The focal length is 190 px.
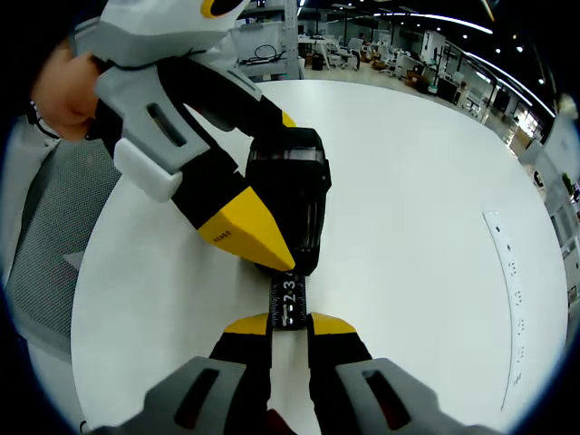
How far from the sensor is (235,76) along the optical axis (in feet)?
0.331

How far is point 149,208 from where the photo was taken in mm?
182

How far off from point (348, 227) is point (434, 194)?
0.127 meters

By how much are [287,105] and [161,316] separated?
14.13 inches

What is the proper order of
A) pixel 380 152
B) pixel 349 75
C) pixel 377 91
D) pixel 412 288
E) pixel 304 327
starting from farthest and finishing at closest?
1. pixel 349 75
2. pixel 377 91
3. pixel 380 152
4. pixel 412 288
5. pixel 304 327

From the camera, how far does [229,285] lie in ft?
0.448

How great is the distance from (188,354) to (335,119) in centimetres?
34.4

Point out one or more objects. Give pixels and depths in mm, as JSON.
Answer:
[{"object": "blade", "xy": [288, 297], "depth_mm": 115}]

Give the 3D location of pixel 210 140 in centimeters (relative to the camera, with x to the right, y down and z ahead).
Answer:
(-3.4, -3.4, 6.8)

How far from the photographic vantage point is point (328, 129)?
0.250 meters

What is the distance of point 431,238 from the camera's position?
0.496 feet

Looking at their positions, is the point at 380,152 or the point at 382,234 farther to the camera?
the point at 380,152

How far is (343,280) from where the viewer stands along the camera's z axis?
0.448ft

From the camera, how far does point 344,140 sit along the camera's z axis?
0.232 m

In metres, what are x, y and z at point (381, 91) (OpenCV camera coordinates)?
(0.234, -0.351, 0.379)

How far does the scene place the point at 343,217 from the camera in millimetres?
167

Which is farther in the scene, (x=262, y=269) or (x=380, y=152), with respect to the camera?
(x=380, y=152)

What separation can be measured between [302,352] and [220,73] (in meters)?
0.194
